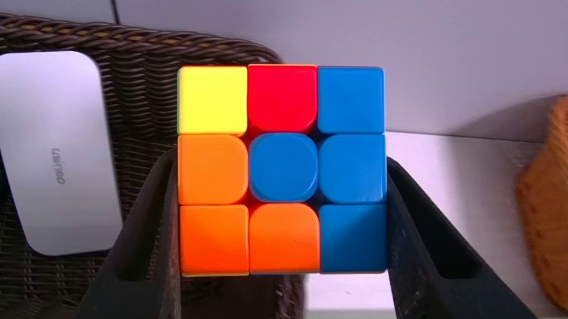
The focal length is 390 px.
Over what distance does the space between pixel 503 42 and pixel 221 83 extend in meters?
0.24

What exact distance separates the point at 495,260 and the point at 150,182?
342mm

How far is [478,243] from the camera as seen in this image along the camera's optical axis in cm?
35.9

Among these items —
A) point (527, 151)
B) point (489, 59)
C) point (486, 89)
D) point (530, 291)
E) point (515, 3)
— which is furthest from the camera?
point (527, 151)

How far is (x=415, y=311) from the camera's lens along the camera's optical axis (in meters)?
0.09

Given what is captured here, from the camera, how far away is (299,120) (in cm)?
11.0

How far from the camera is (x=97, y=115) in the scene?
8.78 inches

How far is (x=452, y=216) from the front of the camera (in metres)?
0.36

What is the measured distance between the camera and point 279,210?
4.25 inches

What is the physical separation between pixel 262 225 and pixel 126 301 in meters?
0.04

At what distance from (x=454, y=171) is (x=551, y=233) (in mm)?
90

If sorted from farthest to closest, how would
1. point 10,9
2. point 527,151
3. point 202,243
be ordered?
point 527,151 → point 10,9 → point 202,243

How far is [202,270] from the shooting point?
0.342ft

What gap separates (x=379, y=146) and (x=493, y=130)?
0.33 metres

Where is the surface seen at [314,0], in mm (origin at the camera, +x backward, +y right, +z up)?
(-232, 17, 92)

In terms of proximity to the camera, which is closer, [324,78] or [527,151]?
[324,78]

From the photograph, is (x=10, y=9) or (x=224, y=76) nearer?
(x=224, y=76)

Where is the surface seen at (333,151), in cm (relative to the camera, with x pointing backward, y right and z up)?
(-11.1, 1.3, 0.2)

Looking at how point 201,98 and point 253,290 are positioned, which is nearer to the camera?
point 201,98

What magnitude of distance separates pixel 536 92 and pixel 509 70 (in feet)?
0.16

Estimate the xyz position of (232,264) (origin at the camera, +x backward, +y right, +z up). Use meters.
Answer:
(-0.105, -0.014, -0.028)

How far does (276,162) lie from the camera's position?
10.9 centimetres

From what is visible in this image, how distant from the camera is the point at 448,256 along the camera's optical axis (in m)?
0.09
